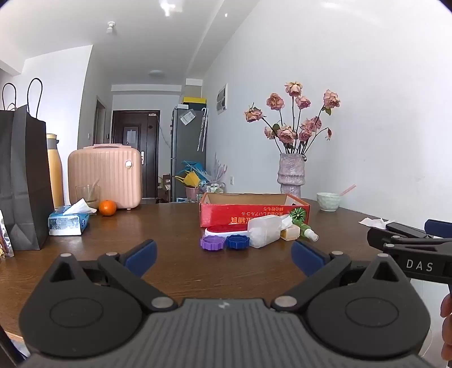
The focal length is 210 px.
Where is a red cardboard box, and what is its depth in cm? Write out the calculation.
Position in the image: (225, 209)
Endpoints: (200, 210), (309, 208)
Apparent size = √((309 − 200)² + (210 − 208)²) = 109 px
Physical size ≈ 32.6 cm
Distance from the camera = focal length × physical size ÷ apparent size = 210 × 32.6 ÷ 109 = 62.8 cm
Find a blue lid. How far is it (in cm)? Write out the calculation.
Position in the image: (236, 242)
Endpoints: (225, 241), (249, 242)
Apparent size = √((249 − 225)² + (242 − 241)²) = 24 px
Physical size ≈ 5.3 cm
Distance from the camera = focal length × physical size ÷ apparent size = 210 × 5.3 ÷ 24 = 46.4 cm
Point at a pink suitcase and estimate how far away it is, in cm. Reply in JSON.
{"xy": [115, 164], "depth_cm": 70.2}
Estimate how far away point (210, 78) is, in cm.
324.9
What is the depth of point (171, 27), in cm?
212.4
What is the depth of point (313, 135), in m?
1.095
